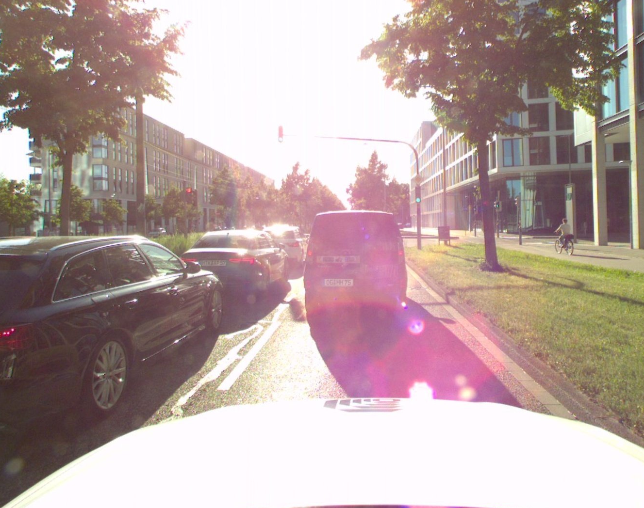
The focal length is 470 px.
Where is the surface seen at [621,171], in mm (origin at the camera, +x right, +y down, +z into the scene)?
(32465, -8774, 47790)

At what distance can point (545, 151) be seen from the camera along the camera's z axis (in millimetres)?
46308

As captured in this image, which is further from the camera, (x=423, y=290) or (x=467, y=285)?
(x=423, y=290)

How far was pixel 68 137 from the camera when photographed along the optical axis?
46.4 feet

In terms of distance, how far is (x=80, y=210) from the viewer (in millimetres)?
53196

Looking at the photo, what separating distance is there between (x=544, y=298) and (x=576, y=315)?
1.58m

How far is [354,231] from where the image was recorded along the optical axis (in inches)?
302

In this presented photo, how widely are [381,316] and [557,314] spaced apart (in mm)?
2667

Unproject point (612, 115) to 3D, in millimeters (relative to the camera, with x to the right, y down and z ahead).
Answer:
(16760, -7809, 25273)

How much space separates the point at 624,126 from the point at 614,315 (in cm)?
2389

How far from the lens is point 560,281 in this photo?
10421 mm

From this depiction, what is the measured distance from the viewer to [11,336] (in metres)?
3.23

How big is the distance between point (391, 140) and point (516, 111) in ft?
34.6

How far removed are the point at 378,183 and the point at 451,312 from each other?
195 ft

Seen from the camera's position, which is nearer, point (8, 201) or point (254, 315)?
point (254, 315)

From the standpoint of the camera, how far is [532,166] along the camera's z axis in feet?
152

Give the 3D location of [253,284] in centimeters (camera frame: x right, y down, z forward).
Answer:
(-127, 58, 935)

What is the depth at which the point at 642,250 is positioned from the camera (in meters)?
21.4

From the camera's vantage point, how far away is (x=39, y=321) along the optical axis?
3392mm

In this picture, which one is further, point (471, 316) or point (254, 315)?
point (254, 315)

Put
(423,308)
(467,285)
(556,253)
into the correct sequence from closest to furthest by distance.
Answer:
(423,308) < (467,285) < (556,253)

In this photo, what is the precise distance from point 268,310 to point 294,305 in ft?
1.98

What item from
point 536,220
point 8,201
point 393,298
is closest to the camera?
point 393,298
